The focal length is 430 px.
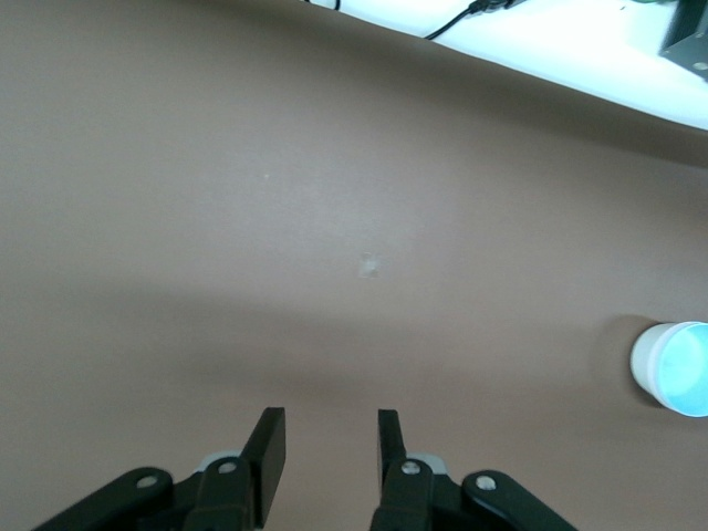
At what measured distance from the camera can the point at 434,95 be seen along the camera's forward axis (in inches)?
20.44

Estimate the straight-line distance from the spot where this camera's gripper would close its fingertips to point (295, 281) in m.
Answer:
0.353

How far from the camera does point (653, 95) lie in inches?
22.01

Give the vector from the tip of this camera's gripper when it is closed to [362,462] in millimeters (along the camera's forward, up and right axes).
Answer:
(365, -177, 16)

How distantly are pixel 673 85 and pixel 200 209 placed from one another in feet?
2.053

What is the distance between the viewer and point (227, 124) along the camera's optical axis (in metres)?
0.487

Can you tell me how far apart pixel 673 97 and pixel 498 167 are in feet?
0.863

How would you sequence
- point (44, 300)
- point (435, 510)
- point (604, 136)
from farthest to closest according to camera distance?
point (604, 136), point (44, 300), point (435, 510)

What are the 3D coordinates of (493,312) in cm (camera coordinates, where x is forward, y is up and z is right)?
(54.5, -5.4, 17.4)

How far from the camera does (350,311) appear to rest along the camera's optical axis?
0.519 meters

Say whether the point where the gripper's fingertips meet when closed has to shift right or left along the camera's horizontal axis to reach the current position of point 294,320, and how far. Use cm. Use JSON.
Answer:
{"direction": "left", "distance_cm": 6.4}

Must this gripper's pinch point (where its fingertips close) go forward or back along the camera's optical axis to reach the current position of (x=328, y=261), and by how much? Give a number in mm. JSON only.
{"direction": "forward", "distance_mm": 348}

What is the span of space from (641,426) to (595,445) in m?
0.072

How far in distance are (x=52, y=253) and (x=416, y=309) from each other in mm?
418

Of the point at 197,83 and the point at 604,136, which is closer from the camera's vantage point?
the point at 197,83

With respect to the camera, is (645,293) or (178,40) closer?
(178,40)

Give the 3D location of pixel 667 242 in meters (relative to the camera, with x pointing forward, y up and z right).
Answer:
(0.574, 0.037, 0.419)

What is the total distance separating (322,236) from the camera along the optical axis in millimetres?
510

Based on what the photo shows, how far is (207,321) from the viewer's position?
496mm

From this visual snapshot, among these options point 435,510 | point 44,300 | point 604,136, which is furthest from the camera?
point 604,136

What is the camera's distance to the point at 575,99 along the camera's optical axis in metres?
0.544

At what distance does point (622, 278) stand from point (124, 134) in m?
0.640

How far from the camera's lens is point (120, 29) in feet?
1.524

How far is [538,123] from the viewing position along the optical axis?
0.539 metres

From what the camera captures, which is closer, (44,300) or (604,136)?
(44,300)

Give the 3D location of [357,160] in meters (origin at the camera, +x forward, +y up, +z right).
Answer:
(0.511, 0.130, 0.000)

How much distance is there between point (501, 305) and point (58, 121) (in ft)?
1.823
